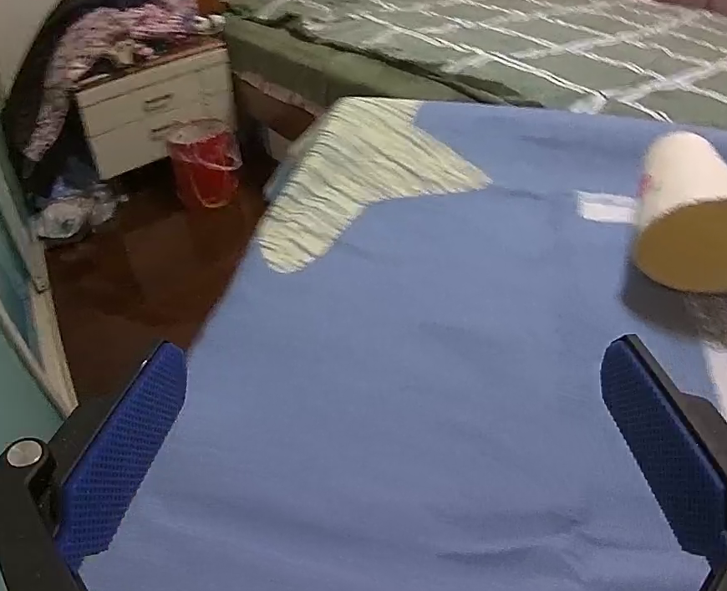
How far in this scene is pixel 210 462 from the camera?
19.0cm

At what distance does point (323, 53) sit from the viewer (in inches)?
54.57

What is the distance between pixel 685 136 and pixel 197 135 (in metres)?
1.728

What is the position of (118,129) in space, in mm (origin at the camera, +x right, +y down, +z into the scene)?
(-901, -565, 1647)

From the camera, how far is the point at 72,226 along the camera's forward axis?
166.3 centimetres

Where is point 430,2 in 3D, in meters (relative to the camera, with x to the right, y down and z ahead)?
(0.254, -1.112, 1.725)

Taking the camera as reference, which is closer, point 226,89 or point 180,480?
point 180,480

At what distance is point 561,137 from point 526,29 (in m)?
1.284

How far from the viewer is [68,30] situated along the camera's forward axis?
144.2cm

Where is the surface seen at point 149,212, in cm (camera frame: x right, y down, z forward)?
(-81.1, -28.8, 181.3)

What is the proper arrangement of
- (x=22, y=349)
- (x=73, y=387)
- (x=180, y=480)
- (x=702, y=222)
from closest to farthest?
(x=180, y=480), (x=702, y=222), (x=22, y=349), (x=73, y=387)

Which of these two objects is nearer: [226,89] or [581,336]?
[581,336]

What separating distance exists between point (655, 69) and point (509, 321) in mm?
1199

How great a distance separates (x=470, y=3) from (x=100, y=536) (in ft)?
6.568

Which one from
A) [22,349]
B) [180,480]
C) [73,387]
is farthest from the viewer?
[73,387]

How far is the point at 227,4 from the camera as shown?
189.2cm

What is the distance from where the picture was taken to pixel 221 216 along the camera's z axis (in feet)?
5.778

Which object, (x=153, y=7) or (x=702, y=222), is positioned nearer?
(x=702, y=222)

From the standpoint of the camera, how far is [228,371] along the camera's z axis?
22.5 centimetres

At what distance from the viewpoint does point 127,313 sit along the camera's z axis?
1429 mm

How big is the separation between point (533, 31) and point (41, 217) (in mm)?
1821

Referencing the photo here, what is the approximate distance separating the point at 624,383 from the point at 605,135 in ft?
0.980

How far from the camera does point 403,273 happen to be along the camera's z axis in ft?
0.874
